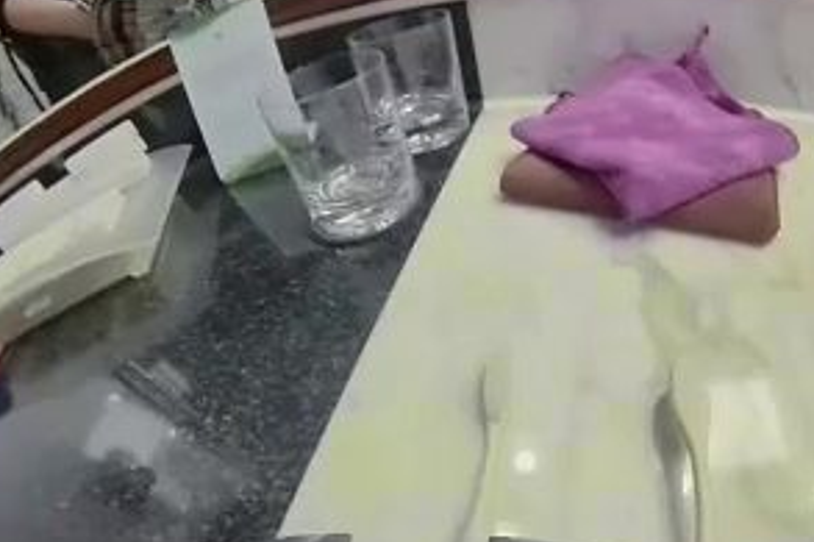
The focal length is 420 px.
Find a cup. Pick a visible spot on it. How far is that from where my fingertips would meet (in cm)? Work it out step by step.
Where the fingertips would meet: at (397, 523), depth: about 10.7 cm
Cup: at (337, 123), depth: about 20.9 cm
Forward = object depth - fingertip depth = 20.9 - 10.7 = 10.2 cm
Right of the fingertips: about -3.9 cm
Down from the fingertips: about -16.2 cm
Straight-line distance = sqrt(forward^2 + right^2 + down^2) = sqrt(10.2^2 + (-3.9)^2 + (-16.2)^2) = 19.5 cm
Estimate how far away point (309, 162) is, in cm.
22.5
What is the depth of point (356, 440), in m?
0.168
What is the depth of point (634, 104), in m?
0.235
